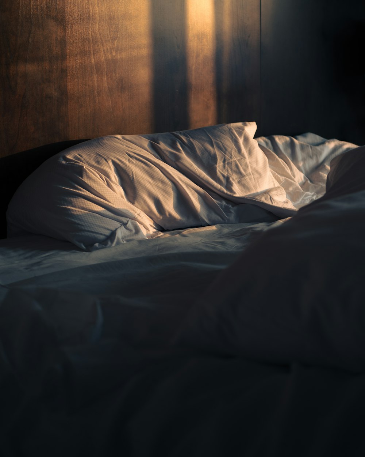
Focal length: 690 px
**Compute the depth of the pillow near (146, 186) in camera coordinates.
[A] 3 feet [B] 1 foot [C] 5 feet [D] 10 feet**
[C] 5 feet

